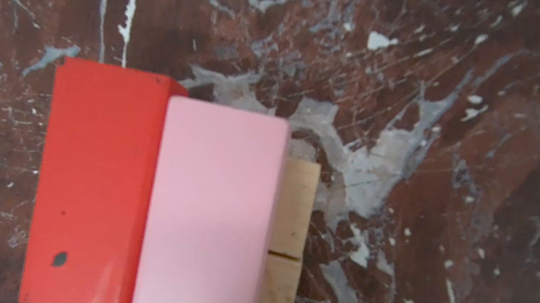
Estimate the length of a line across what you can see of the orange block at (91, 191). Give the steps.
Actual span ~ 2.9 cm
Opposite edges: (39, 178), (148, 205)
Span in the image = sqrt((148 - 39)**2 + (205 - 178)**2) = 112 px
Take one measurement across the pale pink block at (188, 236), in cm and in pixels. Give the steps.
Actual span ~ 3.0 cm
Opposite edges: (146, 228), (266, 252)
Span in the image = sqrt((266 - 146)**2 + (252 - 228)**2) = 122 px
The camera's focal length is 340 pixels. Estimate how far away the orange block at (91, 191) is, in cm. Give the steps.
Depth = focal length * actual span / span in the image = 340 * 2.9 / 112 = 8.8 cm
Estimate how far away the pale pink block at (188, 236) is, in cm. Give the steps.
Depth = focal length * actual span / span in the image = 340 * 3.0 / 122 = 8.4 cm
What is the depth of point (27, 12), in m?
0.116
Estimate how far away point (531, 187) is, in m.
0.099
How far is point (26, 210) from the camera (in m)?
0.119
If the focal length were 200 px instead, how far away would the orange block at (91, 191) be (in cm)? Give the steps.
Depth = focal length * actual span / span in the image = 200 * 2.9 / 112 = 5.2 cm
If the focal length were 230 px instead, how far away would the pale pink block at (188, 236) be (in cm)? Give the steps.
Depth = focal length * actual span / span in the image = 230 * 3.0 / 122 = 5.7 cm
